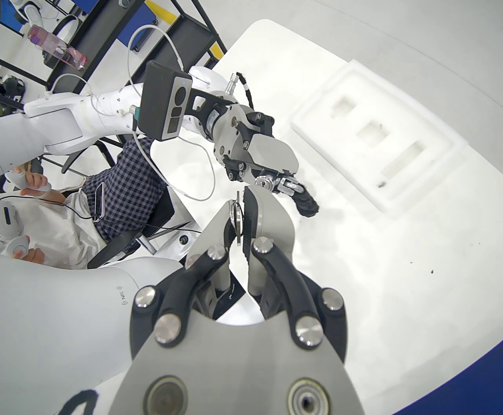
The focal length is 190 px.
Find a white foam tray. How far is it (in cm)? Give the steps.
Pixel: (374, 133)
Edges: (325, 85), (428, 180)
Apparent span = √((428 - 325)² + (180 - 85)²) = 140 px
True span ≈ 31.5 cm
Distance from the camera = focal length · true span / apparent span = 190 · 31.5 / 140 = 42.8 cm
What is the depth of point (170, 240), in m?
0.916
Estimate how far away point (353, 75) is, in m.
0.425
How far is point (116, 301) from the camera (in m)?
0.326
